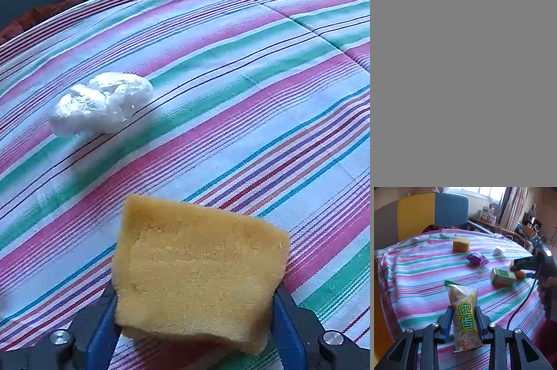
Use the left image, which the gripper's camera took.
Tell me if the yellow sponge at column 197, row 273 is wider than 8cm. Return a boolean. False
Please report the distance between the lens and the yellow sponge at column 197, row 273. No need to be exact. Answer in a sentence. The yellow sponge at column 197, row 273 lies at roughly 10cm from the camera.
